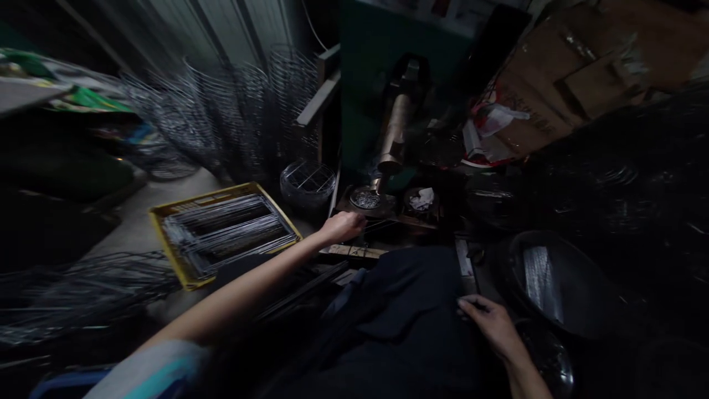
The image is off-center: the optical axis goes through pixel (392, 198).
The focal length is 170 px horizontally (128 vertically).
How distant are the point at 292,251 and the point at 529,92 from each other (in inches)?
47.29

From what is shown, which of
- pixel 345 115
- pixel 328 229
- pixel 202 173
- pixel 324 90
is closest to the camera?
pixel 328 229

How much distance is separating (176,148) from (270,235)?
72.5cm

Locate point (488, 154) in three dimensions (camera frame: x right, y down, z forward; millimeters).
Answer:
(436, -267, 790)

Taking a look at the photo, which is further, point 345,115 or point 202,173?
point 202,173

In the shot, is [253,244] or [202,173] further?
[202,173]

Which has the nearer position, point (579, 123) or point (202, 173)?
point (579, 123)

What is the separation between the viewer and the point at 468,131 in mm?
429

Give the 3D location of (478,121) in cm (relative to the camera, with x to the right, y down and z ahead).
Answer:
(27.9, -33.4, 56.5)

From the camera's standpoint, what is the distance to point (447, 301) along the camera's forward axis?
37.5 centimetres

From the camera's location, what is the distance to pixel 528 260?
2.252ft

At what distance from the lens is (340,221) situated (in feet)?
1.171

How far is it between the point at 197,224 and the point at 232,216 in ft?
0.435

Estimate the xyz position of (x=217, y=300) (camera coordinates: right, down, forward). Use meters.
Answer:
(-0.248, 0.190, 0.245)

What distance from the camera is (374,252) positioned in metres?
0.842

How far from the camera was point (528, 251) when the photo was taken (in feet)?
2.322

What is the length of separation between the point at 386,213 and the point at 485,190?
51.8cm

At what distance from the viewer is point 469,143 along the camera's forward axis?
407mm

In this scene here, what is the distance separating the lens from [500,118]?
1.838 feet

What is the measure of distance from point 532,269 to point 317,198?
0.976m

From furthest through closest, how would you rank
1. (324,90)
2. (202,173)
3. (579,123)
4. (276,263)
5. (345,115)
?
(202,173), (579,123), (345,115), (324,90), (276,263)

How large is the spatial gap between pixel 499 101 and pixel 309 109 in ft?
2.886

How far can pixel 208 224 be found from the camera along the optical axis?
2.917ft
